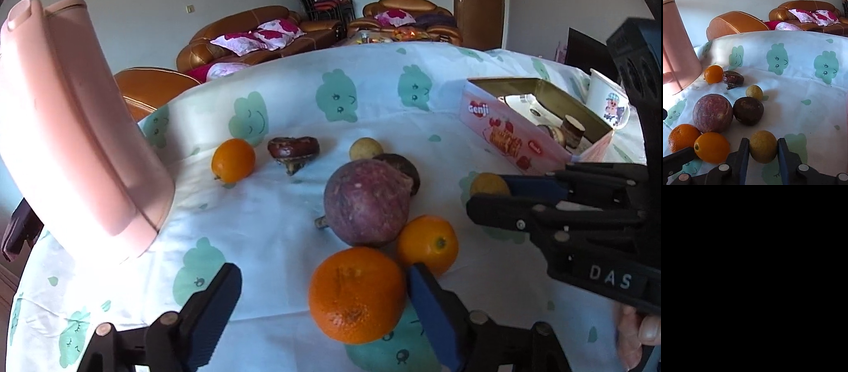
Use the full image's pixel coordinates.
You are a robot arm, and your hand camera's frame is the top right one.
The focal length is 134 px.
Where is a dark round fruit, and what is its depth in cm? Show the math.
Position in the image: (748, 110)
Endpoints: (734, 103), (761, 117)
Size in the image = sqrt((761 - 734)^2 + (117 - 103)^2) = 30 px
True size ≈ 3.9 cm
Depth = focal length * true size / size in the image = 134 * 3.9 / 30 = 17.4 cm
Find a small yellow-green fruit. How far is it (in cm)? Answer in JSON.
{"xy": [763, 146], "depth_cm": 10.8}
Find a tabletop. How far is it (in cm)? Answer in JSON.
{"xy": [804, 110], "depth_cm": 17.2}
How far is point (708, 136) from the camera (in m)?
0.123
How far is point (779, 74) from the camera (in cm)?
24.0
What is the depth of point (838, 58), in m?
0.189
